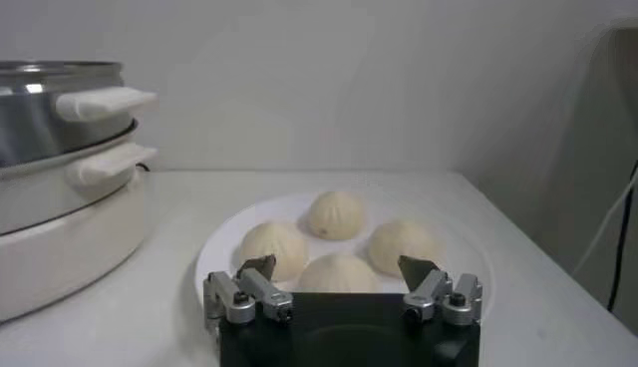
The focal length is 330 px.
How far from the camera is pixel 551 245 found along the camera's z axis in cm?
74.6

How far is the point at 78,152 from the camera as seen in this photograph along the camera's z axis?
0.297m

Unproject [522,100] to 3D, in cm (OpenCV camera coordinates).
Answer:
(37.8, -16.0, 61.1)

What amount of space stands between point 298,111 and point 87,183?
1.275 ft

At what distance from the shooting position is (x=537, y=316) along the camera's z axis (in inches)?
12.97

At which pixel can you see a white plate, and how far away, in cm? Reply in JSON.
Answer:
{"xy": [221, 254], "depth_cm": 38.0}

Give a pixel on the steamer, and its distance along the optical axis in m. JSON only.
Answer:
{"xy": [45, 129], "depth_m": 0.272}

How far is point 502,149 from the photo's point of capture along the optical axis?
2.135 feet

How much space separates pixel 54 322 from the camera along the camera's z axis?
12.15 inches

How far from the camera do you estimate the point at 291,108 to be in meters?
0.619

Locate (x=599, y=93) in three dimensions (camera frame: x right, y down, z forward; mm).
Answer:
(516, -171, 603)

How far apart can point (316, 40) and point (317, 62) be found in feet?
0.119

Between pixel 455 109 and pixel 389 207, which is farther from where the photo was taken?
pixel 455 109

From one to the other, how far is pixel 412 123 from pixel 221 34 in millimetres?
383

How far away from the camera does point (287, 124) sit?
0.631 metres

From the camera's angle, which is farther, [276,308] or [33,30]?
[33,30]

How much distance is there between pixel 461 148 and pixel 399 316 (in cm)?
57.3

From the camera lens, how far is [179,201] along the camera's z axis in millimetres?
548

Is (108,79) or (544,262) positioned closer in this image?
(108,79)
